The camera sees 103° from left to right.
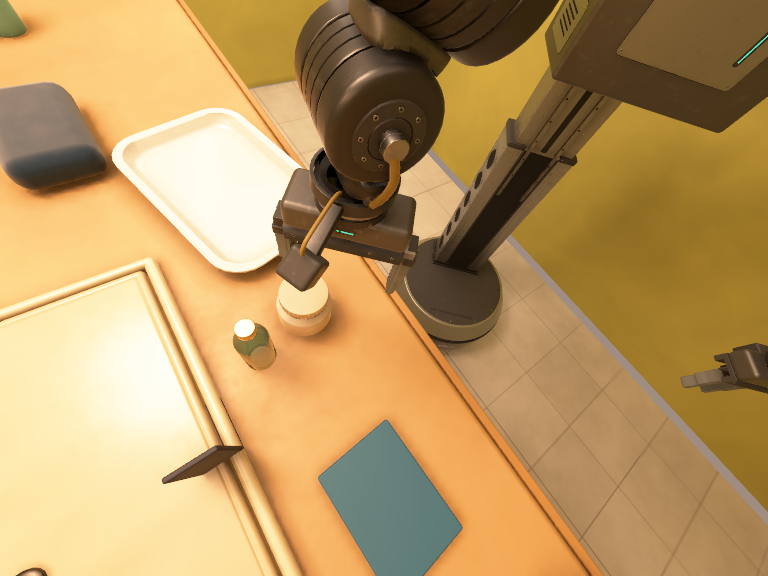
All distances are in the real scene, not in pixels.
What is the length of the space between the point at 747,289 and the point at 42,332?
201.3cm

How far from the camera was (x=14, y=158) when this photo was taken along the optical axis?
0.477 metres

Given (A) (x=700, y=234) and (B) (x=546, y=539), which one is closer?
(B) (x=546, y=539)

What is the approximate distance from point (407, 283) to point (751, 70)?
3.427 ft

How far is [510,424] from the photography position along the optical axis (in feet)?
4.648

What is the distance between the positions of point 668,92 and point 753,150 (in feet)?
2.879

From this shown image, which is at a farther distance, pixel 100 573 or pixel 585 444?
pixel 585 444

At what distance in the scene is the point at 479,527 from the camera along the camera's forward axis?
0.425 m

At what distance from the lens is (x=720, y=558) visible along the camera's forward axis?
1.328 metres

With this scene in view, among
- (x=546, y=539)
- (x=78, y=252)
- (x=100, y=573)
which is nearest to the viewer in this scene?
(x=100, y=573)

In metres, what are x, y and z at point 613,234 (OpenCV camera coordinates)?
(1.107, -0.258, 1.482)

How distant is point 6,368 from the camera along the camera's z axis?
0.388 m

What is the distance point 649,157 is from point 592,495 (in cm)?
145.1

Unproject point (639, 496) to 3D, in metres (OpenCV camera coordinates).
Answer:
(1.149, 0.938, 1.381)

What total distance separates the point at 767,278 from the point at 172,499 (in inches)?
72.64

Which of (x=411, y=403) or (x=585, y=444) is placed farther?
(x=585, y=444)

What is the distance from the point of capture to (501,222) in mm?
1146

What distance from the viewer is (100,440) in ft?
1.227

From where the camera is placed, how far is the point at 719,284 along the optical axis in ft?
4.078

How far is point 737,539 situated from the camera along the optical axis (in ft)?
4.523

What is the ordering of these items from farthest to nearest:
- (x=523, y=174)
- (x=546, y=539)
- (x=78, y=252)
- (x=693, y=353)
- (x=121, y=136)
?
1. (x=693, y=353)
2. (x=523, y=174)
3. (x=121, y=136)
4. (x=78, y=252)
5. (x=546, y=539)

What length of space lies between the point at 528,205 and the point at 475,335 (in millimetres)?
587

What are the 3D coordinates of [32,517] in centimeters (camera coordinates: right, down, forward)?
(-38.1, 24.9, 33.3)
